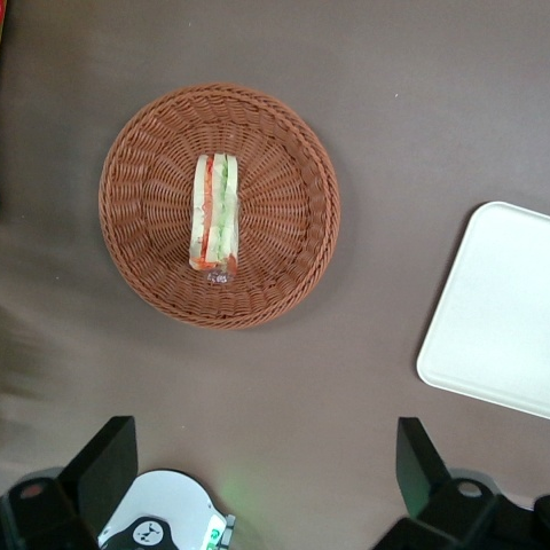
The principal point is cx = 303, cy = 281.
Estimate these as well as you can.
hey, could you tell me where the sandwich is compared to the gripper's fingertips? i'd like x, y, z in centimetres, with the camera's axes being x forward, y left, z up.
(33.3, 8.4, 12.8)

